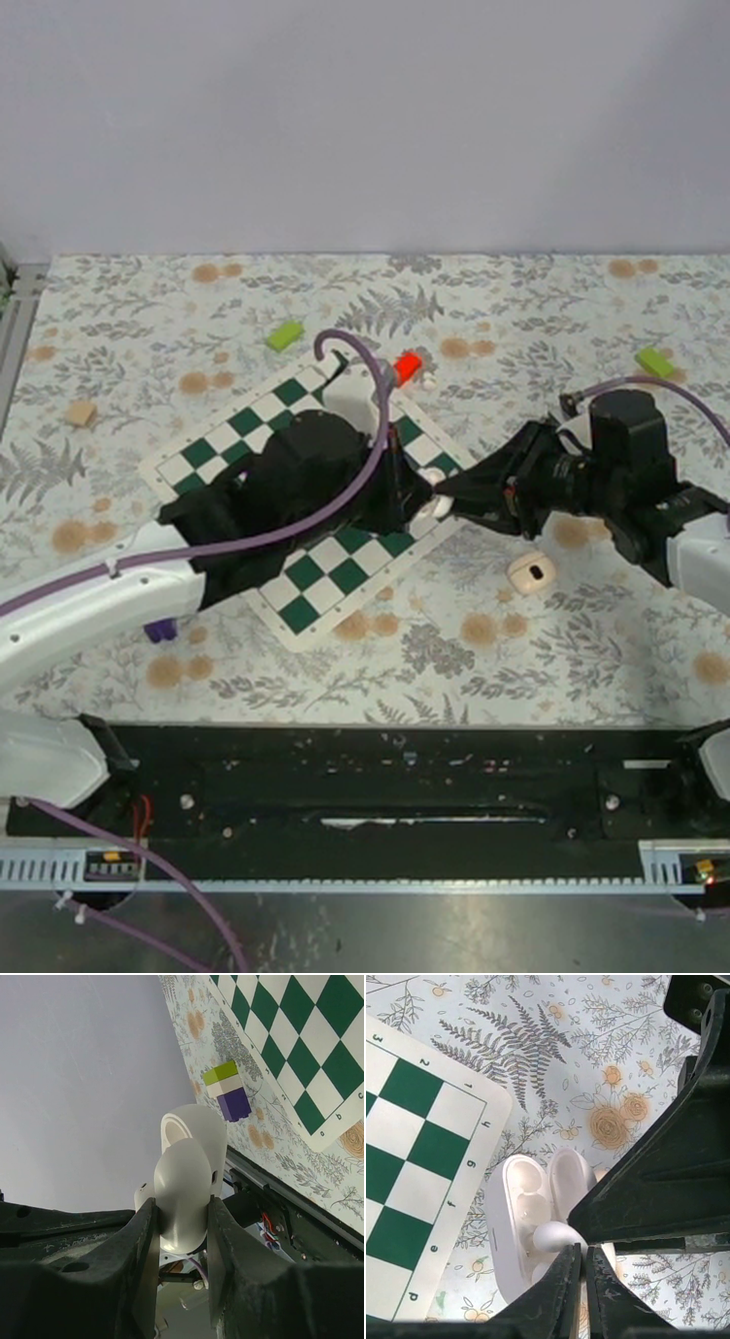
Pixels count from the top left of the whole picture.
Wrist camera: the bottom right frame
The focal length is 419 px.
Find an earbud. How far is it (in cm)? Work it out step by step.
Position in the image: (553, 1235)
Opposite edges: (532, 1236), (581, 1237)
Apparent span = √((581 - 532)² + (1237 - 1236)²) = 49 px
Physical span ≈ 1.9 cm
Depth = focal length · physical span / apparent span = 419 · 1.9 / 49 = 16.2 cm
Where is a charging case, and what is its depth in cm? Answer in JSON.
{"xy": [523, 1209], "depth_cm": 17.2}
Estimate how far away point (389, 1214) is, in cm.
30.2
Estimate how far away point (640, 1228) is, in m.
0.157
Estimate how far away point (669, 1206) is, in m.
0.160
